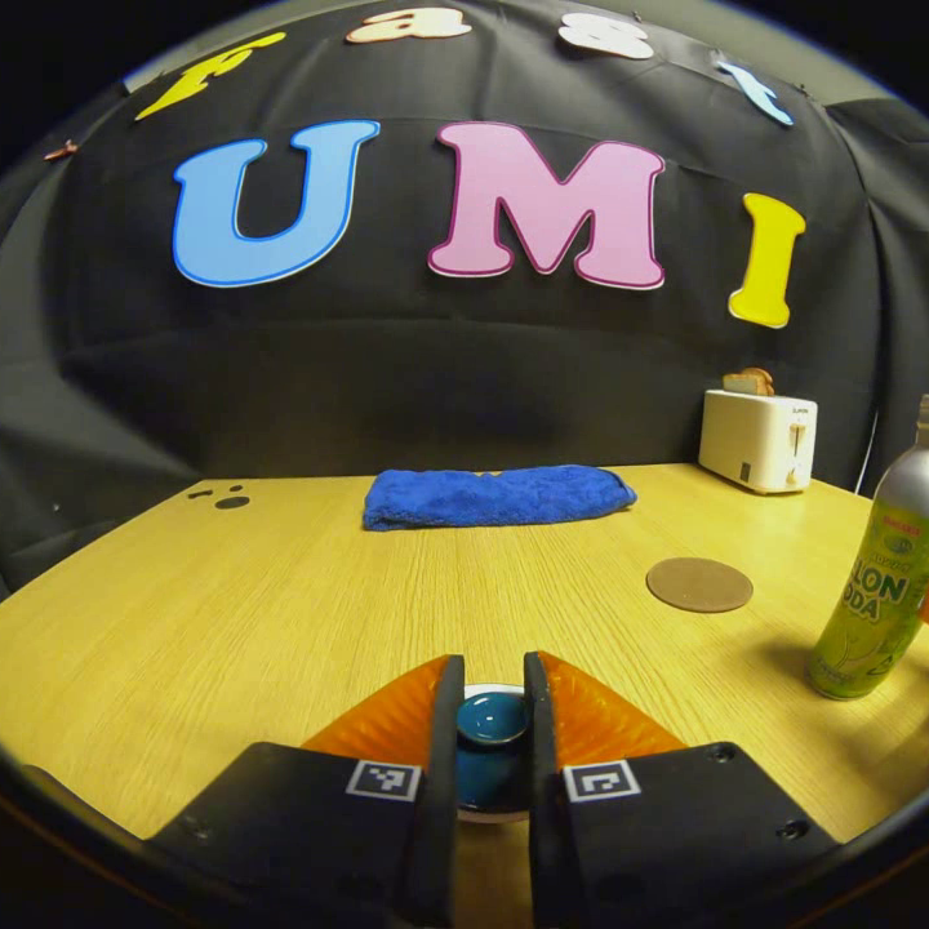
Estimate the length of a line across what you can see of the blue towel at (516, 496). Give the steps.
Actual size ≈ 35.4 cm
Opposite edges: (366, 500), (633, 494)
Size in the image = √((633 − 366)² + (500 − 494)²) = 267 px
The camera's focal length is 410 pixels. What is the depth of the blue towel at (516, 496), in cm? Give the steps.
Depth = focal length × actual size / size in the image = 410 × 35.4 / 267 = 54.4 cm
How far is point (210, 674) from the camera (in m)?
0.190
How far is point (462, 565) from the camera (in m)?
0.382
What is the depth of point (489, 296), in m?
0.552
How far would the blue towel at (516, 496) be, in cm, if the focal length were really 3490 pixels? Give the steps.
Depth = focal length × actual size / size in the image = 3490 × 35.4 / 267 = 462.7 cm
